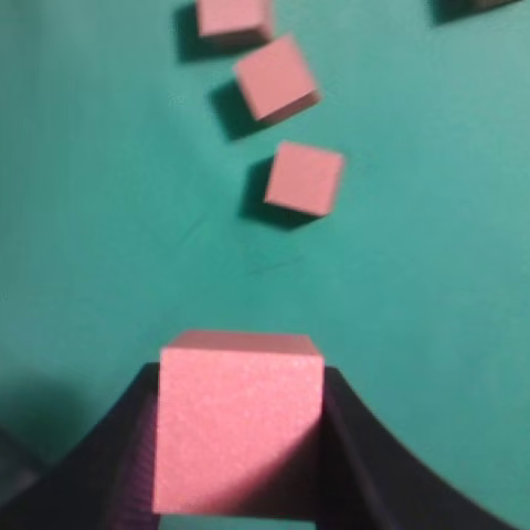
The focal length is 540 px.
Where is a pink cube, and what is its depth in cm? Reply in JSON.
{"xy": [276, 82], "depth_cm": 26.3}
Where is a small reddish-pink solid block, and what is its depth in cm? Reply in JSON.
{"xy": [240, 403], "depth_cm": 9.8}
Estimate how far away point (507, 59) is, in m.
0.261
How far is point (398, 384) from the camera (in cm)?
28.8
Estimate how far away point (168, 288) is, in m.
0.319
